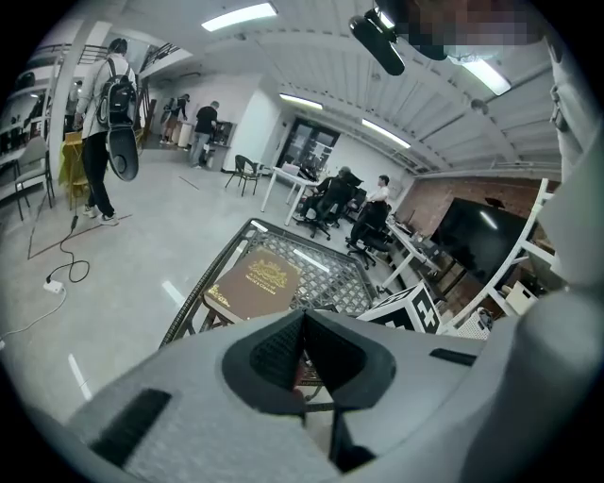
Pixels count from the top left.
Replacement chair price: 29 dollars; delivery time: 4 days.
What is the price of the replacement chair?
29 dollars
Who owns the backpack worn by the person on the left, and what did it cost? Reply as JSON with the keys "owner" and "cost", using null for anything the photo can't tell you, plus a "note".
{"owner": null, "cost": null, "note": "The photo shows someone wearing the backpack, but it can't tell who owns it or what it cost."}
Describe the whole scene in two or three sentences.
A wide, round fisheye view shows a bright indoor workspace with a pale floor, white desks, office chairs and a large dark screen near a brick wall. Several people are around the room, some standing on the left and others by the desks. In the foreground, a gripper's dark jaws point toward a dark mesh surface with a brown book on it.
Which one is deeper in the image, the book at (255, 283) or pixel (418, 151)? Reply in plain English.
Pixel (418, 151) is farther.
